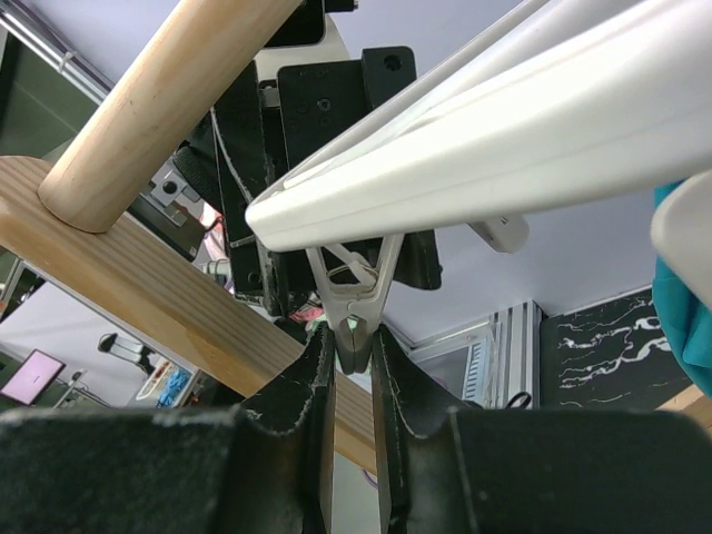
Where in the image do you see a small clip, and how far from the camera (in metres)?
(354,316), 0.135 metres

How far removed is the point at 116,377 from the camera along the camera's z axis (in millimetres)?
2714

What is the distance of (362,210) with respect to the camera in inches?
3.36

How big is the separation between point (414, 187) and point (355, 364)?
76mm

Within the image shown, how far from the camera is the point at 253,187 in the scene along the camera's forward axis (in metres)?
0.160

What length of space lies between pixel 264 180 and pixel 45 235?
0.262 ft

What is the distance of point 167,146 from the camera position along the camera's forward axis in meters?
0.160

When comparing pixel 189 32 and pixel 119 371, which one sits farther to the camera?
pixel 119 371

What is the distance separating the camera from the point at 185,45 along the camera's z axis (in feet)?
0.460

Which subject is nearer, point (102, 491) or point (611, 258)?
point (102, 491)

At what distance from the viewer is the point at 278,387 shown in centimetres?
8.7

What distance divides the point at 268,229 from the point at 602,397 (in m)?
0.582

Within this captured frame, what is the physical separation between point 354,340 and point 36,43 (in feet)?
2.403

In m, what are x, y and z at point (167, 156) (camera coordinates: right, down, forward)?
(-0.074, -0.044, 0.165)

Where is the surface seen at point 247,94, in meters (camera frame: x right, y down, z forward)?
(-0.046, -0.072, 0.177)

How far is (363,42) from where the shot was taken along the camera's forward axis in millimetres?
552

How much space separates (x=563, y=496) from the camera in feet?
0.099

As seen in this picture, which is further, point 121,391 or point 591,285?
point 121,391
